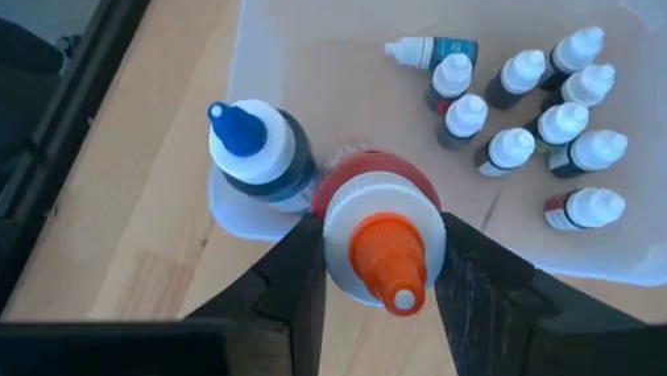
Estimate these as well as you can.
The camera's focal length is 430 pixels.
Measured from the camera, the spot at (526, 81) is 193 millimetres away.
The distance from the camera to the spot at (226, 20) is 252 millimetres.
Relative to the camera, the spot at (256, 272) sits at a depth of 75 millimetres.
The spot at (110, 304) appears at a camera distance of 232 millimetres.
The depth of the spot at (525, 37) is 239 millimetres.
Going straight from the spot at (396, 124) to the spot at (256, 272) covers 175 millimetres.
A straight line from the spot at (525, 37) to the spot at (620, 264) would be 132 millimetres long.
